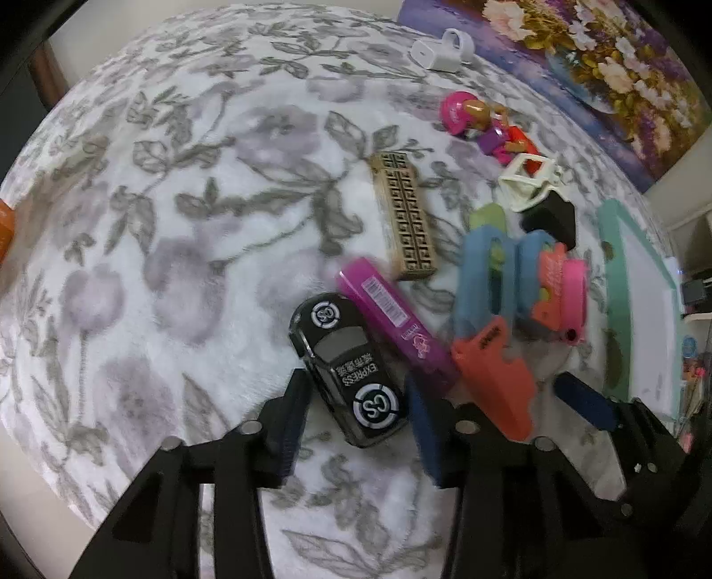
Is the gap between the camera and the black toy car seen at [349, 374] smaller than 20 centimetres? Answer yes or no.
Yes.
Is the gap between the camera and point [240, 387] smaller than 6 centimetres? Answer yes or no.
No.
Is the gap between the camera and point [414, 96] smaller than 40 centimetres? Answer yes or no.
Yes.
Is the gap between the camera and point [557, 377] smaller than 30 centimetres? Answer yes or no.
Yes.
